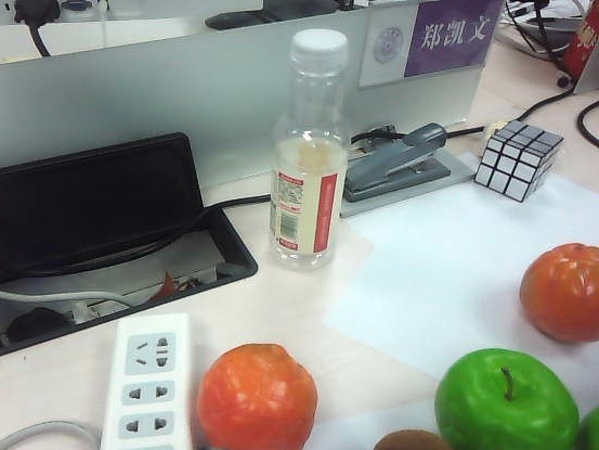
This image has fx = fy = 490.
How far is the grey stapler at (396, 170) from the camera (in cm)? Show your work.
Physical size: about 5.0 cm
Edges: (389, 144), (402, 188)
Size in pixels = sqrt((402 - 389)^2 + (188 - 144)^2) = 46 px
Distance from the camera = focal length * physical size / size in pixels = 490 * 5.0 / 46 = 53.3 cm
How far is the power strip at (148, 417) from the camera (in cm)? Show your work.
Physical size: about 5.5 cm
Edges: (105, 412), (188, 423)
Size in pixels = sqrt((188 - 105)^2 + (423 - 412)^2) = 84 px
Distance from the camera = focal length * physical size / size in pixels = 490 * 5.5 / 84 = 32.1 cm
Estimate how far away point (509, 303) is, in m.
0.432
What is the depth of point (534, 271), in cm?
39.0
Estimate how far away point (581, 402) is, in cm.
36.2
